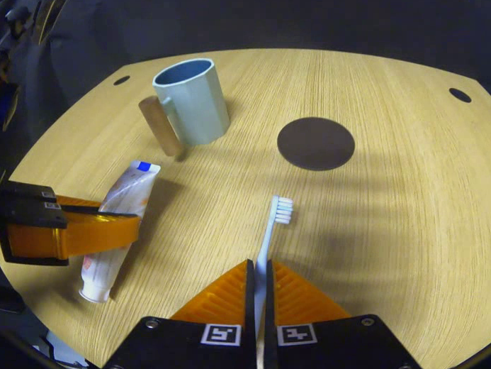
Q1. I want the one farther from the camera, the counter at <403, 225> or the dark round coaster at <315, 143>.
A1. The dark round coaster, I'd say.

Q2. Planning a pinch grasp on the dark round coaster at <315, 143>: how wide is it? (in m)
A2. Best guess: 0.092 meters.

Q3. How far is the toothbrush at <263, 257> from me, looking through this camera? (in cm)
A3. Maybe 15.1 centimeters.

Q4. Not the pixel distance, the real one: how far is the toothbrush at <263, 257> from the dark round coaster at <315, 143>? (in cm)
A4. Estimated: 15.8 centimeters.

